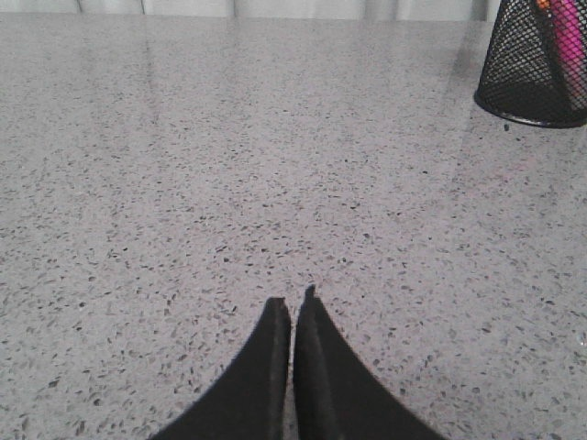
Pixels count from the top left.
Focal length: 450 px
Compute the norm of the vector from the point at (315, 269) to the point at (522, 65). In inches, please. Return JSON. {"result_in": 8.9}
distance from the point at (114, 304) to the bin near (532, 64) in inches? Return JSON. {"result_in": 11.7}
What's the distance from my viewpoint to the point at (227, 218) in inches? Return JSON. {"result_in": 8.7}
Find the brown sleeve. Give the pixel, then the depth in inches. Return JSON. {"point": null, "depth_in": null}
